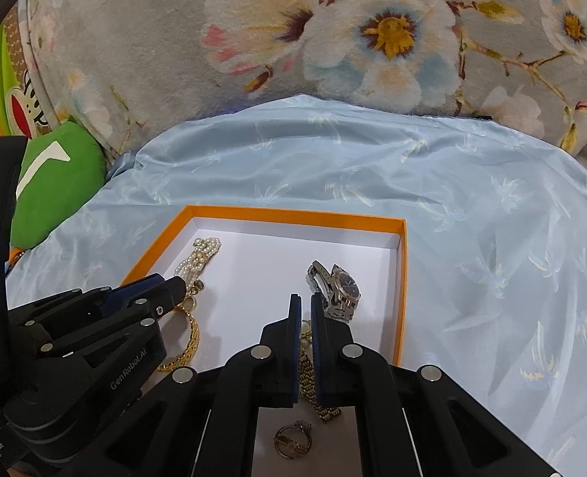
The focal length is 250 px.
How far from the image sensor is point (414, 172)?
9.06 inches

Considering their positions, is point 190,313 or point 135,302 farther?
point 190,313

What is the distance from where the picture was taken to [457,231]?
0.188m

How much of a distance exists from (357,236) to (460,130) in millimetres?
210

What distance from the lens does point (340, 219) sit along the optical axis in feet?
0.634

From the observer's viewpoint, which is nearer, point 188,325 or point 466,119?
point 188,325

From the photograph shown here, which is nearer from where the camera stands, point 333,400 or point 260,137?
point 333,400

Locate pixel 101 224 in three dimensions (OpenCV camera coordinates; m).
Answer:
(-0.306, -0.023, 0.314)

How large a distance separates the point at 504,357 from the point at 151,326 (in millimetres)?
194

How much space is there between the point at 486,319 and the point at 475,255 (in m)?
0.058

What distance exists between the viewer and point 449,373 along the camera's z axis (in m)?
0.113

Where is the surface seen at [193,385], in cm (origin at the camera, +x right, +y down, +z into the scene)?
(-3.1, 4.4, 6.3)

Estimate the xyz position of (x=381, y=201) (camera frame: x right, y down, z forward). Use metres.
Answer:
(0.087, -0.037, 0.239)

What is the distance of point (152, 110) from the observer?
1.217 feet

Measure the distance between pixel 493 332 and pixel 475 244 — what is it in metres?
0.081

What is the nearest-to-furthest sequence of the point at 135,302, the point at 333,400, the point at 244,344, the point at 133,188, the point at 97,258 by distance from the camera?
1. the point at 333,400
2. the point at 135,302
3. the point at 244,344
4. the point at 97,258
5. the point at 133,188

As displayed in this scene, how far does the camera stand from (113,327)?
0.085 meters

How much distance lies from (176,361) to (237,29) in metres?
0.383

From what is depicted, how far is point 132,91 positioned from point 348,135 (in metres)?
0.401

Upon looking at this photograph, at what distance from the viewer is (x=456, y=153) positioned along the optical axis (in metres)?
0.230

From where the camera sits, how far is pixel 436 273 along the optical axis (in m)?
0.166

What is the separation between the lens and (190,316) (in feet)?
0.563

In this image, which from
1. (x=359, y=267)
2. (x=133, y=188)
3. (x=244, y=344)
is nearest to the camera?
(x=244, y=344)
